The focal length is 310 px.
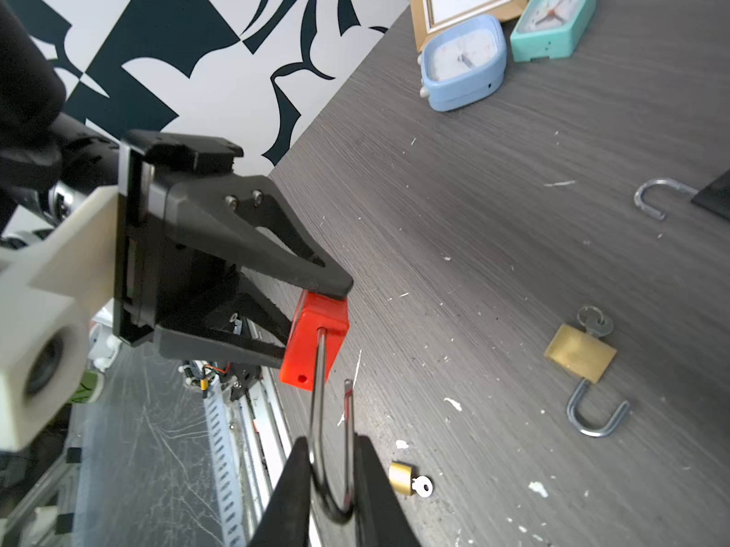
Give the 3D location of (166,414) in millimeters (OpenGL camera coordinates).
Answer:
(-328, -218, -472)

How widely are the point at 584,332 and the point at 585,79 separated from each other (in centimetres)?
24.1

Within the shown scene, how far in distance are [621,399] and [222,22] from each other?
2.211ft

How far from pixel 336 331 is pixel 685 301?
256mm

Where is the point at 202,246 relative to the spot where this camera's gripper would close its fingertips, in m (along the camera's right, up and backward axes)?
(-0.055, 0.062, -0.025)

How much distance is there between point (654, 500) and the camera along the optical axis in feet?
0.679

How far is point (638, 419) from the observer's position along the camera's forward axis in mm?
224

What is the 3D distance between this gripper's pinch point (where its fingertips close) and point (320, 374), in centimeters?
2.7

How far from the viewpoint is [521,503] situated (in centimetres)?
23.4

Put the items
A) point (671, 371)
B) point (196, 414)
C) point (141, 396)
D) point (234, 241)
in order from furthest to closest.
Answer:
point (141, 396)
point (196, 414)
point (671, 371)
point (234, 241)

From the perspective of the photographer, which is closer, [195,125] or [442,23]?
[442,23]

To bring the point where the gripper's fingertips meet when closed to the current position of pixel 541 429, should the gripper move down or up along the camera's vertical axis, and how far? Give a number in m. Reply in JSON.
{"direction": "down", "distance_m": 0.059}

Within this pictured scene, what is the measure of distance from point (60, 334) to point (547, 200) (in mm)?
351

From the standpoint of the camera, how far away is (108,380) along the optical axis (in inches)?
24.48

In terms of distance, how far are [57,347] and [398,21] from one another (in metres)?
0.658

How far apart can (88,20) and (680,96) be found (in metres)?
0.697

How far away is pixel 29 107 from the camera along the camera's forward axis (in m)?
0.120

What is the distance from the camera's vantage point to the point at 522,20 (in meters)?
0.365

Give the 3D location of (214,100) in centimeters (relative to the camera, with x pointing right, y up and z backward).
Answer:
(-28.1, 29.8, -54.1)

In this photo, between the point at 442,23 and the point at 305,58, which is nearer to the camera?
the point at 442,23

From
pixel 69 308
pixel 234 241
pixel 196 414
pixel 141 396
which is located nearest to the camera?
pixel 69 308

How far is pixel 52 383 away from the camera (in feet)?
0.260

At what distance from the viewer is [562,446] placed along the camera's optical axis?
236mm

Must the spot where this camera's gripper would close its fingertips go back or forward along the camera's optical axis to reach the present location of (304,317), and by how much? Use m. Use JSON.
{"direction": "forward", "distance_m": 0.028}

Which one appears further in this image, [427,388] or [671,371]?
[427,388]

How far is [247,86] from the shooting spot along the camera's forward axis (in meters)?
0.556

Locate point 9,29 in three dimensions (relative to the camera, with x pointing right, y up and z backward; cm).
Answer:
(-14.3, 9.3, -11.0)
